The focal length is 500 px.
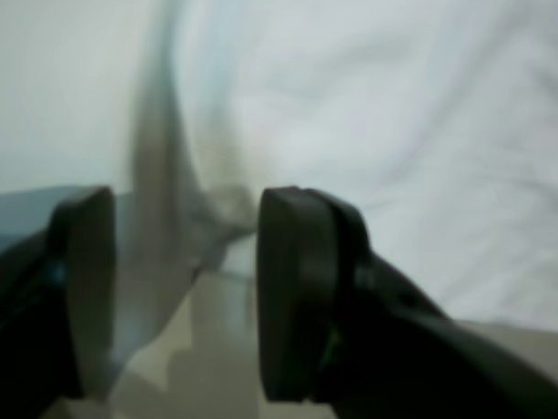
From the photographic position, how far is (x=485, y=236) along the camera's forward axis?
21.4 cm

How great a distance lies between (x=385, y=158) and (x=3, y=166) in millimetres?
117

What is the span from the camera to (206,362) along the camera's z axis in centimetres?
14.3

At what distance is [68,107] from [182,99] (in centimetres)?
2.9

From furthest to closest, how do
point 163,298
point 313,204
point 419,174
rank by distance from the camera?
point 419,174, point 163,298, point 313,204

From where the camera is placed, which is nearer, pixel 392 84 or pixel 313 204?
pixel 313 204

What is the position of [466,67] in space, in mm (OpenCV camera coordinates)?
(63, -48, 186)

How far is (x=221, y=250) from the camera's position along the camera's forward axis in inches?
5.48

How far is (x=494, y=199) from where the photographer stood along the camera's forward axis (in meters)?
0.212

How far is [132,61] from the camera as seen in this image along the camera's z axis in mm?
114

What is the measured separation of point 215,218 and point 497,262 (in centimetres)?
14.0

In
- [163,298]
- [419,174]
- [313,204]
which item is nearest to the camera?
[313,204]

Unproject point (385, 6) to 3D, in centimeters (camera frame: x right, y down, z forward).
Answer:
(3.0, -6.0, 15.8)

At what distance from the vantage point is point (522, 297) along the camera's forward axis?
241 mm

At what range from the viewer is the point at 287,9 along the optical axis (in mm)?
137

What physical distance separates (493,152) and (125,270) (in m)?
0.150

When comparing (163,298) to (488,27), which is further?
(488,27)

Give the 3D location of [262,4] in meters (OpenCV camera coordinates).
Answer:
(-0.005, -0.053, 0.133)

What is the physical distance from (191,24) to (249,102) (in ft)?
0.083

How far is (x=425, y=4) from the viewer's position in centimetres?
16.8

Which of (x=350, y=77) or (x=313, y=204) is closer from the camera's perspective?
(x=313, y=204)

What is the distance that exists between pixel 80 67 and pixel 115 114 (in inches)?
0.50

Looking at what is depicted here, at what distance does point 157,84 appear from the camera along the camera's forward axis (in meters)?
0.119
